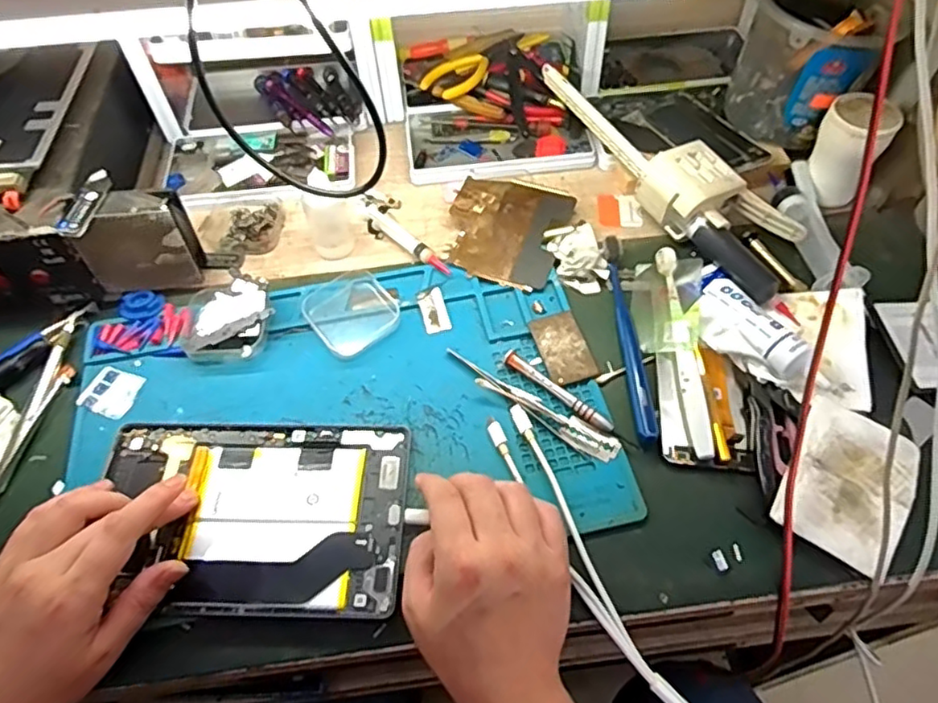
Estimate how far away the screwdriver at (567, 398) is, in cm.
46.5
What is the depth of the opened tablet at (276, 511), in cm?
41.8
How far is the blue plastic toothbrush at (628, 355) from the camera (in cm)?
49.6
